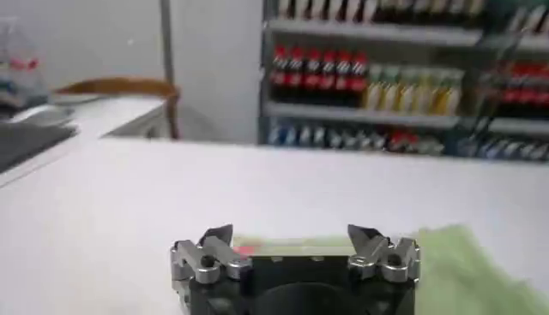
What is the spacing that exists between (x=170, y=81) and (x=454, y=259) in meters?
1.866

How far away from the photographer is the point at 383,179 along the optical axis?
0.503m

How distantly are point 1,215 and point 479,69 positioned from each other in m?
1.548

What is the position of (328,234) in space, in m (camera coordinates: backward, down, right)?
(-0.349, 0.090, 0.065)

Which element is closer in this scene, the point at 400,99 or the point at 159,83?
the point at 400,99

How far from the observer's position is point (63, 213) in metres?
0.354

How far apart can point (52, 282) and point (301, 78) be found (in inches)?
45.54

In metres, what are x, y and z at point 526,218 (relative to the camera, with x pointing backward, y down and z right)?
(-0.412, 0.085, 0.368)

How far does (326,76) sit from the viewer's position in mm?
1261

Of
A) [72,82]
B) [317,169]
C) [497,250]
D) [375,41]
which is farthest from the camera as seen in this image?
[72,82]

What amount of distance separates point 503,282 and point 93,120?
0.855 meters

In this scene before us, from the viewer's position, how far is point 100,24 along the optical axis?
5.682 feet

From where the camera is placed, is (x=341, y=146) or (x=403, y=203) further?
(x=341, y=146)

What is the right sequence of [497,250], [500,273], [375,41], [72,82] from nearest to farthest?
[500,273] < [497,250] < [375,41] < [72,82]

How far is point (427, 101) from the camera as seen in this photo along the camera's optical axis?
1.294 m

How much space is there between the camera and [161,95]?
60.03 inches

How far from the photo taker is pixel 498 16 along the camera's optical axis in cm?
111.4

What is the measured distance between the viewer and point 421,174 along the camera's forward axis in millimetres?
533

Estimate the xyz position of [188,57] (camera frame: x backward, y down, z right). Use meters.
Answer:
(-1.785, -0.655, -0.551)

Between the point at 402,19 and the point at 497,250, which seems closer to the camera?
the point at 497,250

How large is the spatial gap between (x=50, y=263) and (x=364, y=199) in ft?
1.288

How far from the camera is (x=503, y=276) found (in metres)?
0.300

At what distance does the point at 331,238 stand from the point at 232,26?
1664 mm
